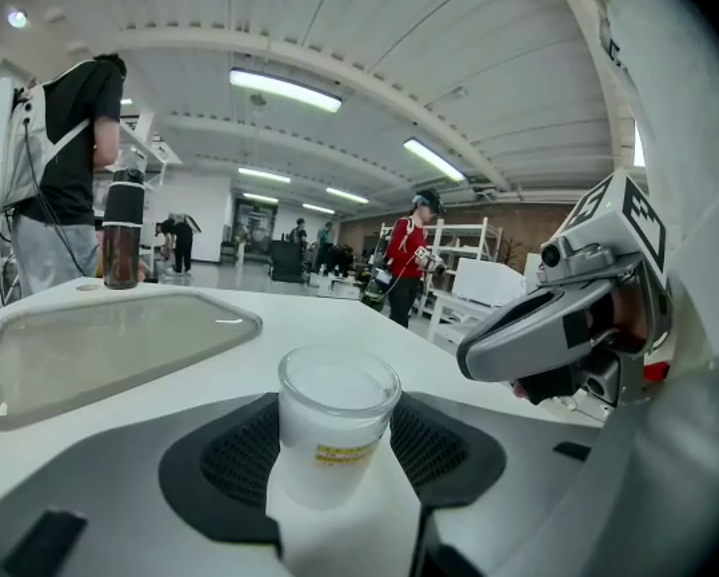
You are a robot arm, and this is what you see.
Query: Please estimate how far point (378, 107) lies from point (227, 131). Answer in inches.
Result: 98.5 in
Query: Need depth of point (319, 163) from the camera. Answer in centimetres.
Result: It's 388.5 cm away.
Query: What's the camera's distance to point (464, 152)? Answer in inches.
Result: About 96.8 in from the camera.
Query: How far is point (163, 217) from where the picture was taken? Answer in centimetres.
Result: Depth: 385.2 cm.
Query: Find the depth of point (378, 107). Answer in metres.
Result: About 2.096 m.
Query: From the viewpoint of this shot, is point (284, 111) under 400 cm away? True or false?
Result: True
